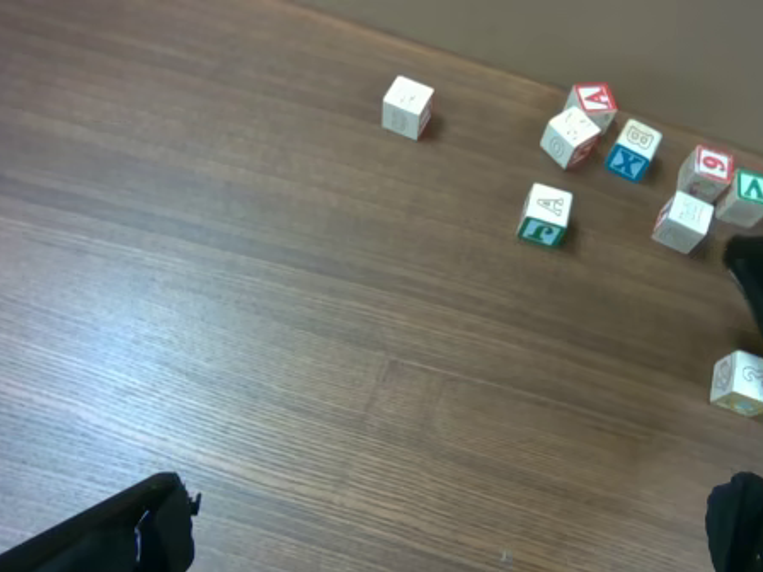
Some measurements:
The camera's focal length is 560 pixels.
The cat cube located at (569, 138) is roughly 4.0 cm across.
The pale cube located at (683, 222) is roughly 3.4 cm across.
